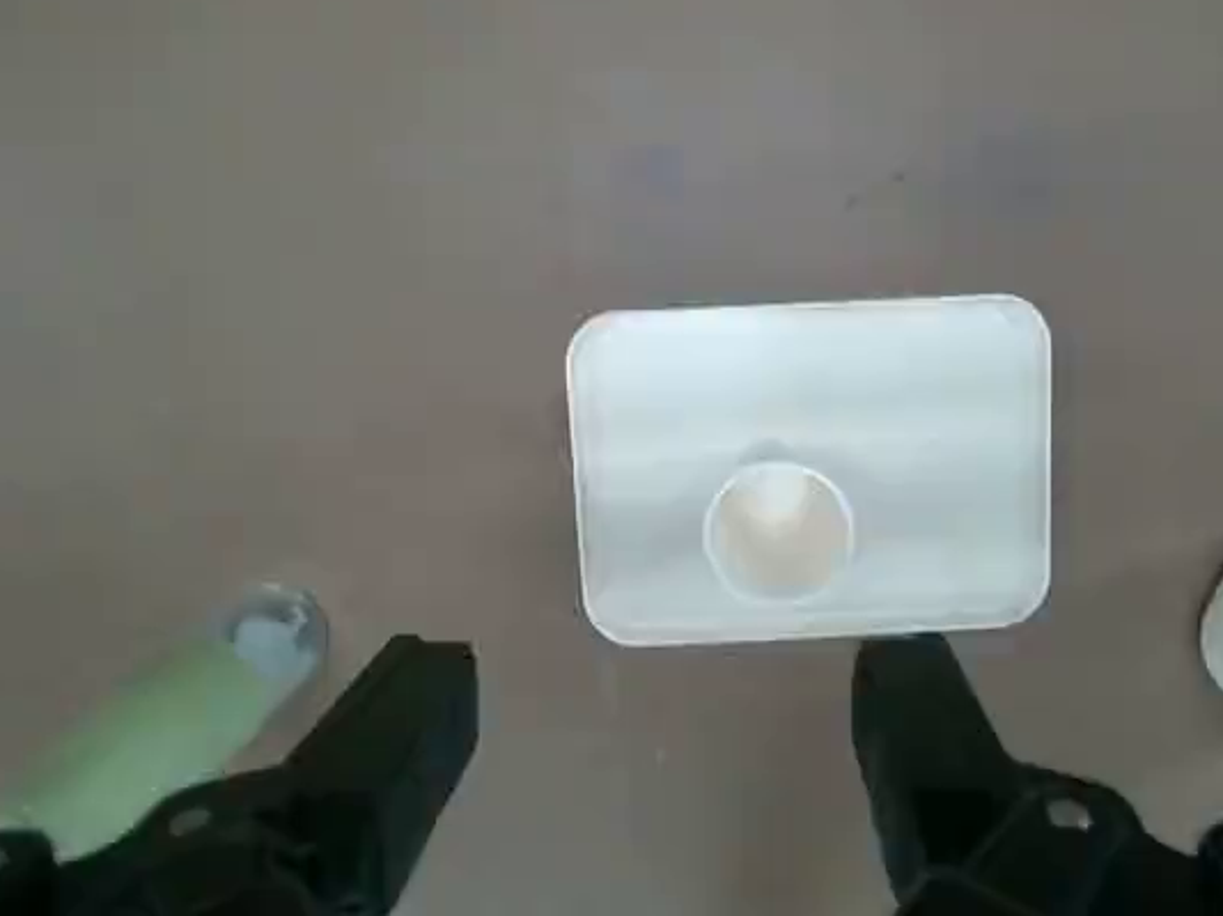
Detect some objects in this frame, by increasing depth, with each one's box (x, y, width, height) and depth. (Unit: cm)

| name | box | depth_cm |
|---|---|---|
| white plastic tray | [567, 296, 484, 349] | 56.8 |
| small white cup | [702, 459, 152, 145] | 57.8 |

